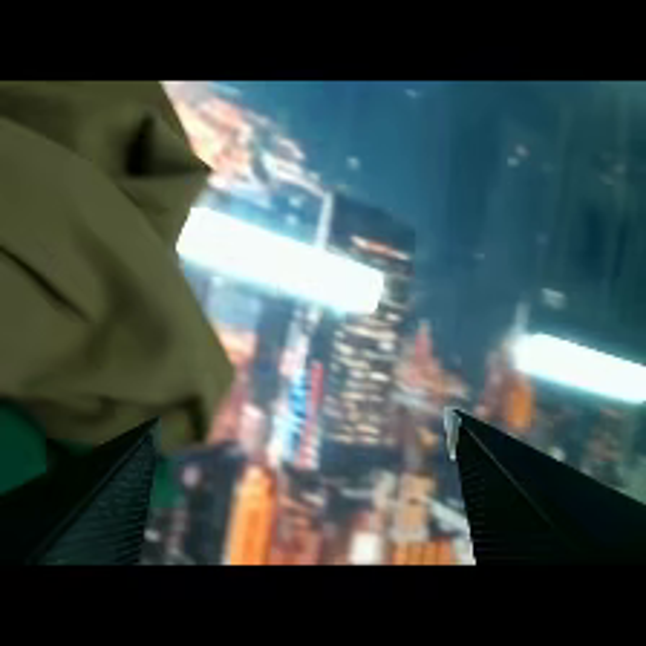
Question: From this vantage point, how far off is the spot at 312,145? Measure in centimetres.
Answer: 40.3 centimetres

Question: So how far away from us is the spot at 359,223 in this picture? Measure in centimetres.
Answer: 41.9 centimetres

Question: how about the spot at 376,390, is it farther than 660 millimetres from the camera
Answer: no

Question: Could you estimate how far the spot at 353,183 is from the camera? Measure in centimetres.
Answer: 41.6 centimetres

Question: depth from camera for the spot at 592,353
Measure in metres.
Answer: 0.525 metres

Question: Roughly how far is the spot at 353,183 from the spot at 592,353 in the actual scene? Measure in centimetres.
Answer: 24.3 centimetres

